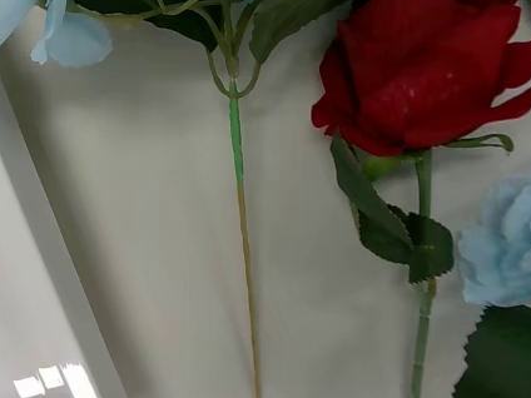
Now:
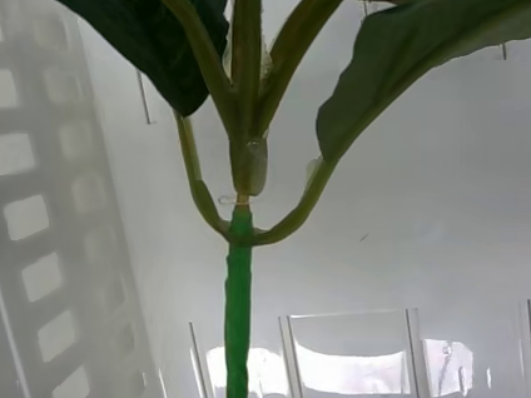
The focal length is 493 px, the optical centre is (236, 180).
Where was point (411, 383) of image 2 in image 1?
out of view
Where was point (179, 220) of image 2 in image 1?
out of view
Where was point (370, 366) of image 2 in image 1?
out of view
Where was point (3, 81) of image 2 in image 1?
out of view
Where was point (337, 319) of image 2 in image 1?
out of view
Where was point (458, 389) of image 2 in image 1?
out of view
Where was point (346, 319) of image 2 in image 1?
out of view
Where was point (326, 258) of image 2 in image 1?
out of view
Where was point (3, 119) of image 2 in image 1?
out of view
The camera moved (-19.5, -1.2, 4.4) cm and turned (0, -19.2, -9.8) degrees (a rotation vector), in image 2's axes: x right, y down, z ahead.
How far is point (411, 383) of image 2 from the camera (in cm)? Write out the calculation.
In image 1: out of view, so can't triangulate
Depth ≈ 23.1 cm
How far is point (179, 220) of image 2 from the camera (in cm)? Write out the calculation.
In image 1: out of view, so can't triangulate
Depth ≈ 24.3 cm
